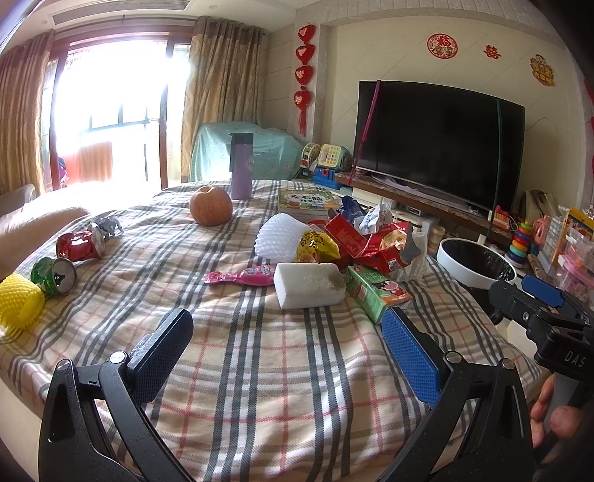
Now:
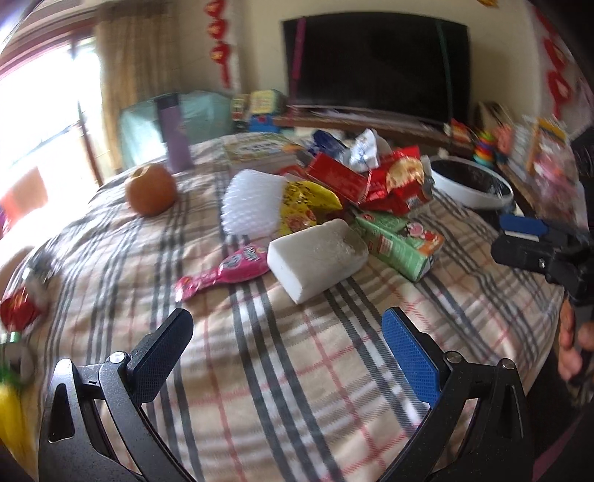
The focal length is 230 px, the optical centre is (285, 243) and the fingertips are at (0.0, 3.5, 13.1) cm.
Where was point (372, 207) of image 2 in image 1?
[364, 263]
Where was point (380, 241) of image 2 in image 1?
[359, 288]
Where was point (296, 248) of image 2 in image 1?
[292, 273]
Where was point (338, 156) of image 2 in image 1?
[353, 219]
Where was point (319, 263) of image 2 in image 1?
[304, 287]
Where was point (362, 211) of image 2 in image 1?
[356, 264]
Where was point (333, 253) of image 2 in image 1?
[317, 283]
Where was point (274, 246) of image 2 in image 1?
[278, 267]
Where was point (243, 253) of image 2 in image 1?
[260, 268]
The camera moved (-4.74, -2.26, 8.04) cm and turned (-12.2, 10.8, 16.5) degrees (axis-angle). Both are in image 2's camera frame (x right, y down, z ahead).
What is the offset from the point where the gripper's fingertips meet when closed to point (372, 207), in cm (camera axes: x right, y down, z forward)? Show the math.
Same point in image 1: (364, 263)
Lens distortion: small
Corrected for the turn = (364, 263) rotated by (12.2, -10.8, -16.5) degrees = (314, 198)
Shift in x = 314 - 372 = -58 px
Pixels from centre = 314 - 285 = 29 px
Depth = (focal length * move right - pixels from centre * move ahead) / shift = (230 * (-4.74) - 29 * 8.04) / (-58) = (-1090.2 - 233.16) / (-58) = -1323.36 / (-58) = 22.8 cm
Right of the camera ~ 9.2 cm
Down from the camera ~ -3.9 cm
From the fingertips = (right, down, depth) - fingertips = (9.2, -3.9, 22.8) - (0.0, 3.5, 13.1) = (9.2, -7.4, 9.7) cm
Between the fingers? no
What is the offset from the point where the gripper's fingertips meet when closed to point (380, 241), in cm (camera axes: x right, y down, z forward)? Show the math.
Same point in image 1: (359, 288)
Lens distortion: small
Corrected for the turn = (359, 288) rotated by (12.2, -10.8, -16.5) degrees = (316, 223)
Shift in x = 316 - 380 = -64 px
Pixels from centre = 316 - 285 = 31 px
Depth = (focal length * move right - pixels from centre * move ahead) / shift = (230 * (-4.74) - 31 * 8.04) / (-64) = (-1090.2 - 249.24) / (-64) = -1339.44 / (-64) = 20.9 cm
Right of the camera ~ 9.2 cm
Down from the camera ~ -0.3 cm
From the fingertips = (right, down, depth) - fingertips = (9.2, -0.3, 20.9) - (0.0, 3.5, 13.1) = (9.2, -3.8, 7.8) cm
Between the fingers? no
